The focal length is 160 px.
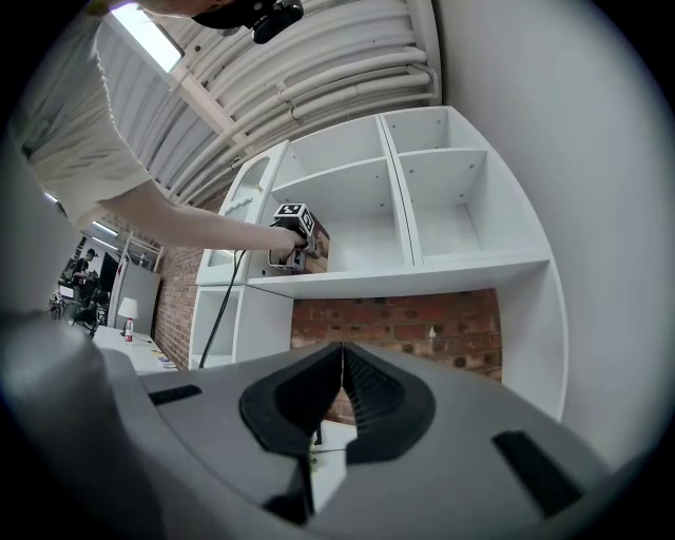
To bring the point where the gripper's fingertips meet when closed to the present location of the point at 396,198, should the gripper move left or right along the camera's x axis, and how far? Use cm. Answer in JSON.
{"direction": "right", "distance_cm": 12.5}

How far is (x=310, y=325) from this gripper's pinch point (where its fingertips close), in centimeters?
53.5

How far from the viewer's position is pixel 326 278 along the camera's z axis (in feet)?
1.026

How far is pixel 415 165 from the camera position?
1.207 ft

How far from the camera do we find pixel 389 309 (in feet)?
1.705

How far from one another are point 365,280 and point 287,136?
1443 mm

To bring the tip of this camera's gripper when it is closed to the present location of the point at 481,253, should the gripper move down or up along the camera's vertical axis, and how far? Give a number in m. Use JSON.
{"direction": "up", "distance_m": 0.076}

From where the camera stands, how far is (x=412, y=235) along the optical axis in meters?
0.276

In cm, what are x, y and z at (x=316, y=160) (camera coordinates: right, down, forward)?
(-11.3, -50.7, 67.7)

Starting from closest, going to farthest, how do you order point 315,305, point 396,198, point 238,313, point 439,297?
point 396,198 → point 238,313 → point 439,297 → point 315,305

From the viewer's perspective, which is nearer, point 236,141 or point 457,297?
point 457,297

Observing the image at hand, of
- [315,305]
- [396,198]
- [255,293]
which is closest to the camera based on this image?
[396,198]

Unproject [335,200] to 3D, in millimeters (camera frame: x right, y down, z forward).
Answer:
(-16, -228, 528)

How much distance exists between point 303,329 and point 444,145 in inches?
38.90

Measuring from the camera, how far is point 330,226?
2.112 feet

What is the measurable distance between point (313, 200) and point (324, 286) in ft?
1.057

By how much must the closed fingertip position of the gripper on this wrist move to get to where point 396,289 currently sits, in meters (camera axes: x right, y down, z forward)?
(0.145, 0.004, 0.276)

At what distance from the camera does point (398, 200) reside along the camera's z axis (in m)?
0.310

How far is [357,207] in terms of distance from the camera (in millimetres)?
553

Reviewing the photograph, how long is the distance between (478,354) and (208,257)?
970mm

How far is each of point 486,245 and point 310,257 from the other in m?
0.552

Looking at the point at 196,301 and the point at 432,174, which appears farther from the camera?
the point at 196,301

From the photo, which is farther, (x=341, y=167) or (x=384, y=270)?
(x=341, y=167)

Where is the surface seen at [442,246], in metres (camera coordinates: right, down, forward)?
(0.337, -0.068, 0.474)

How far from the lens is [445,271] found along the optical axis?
23.9cm

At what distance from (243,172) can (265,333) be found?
2.412 ft

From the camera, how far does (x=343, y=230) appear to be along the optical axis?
2.027 feet
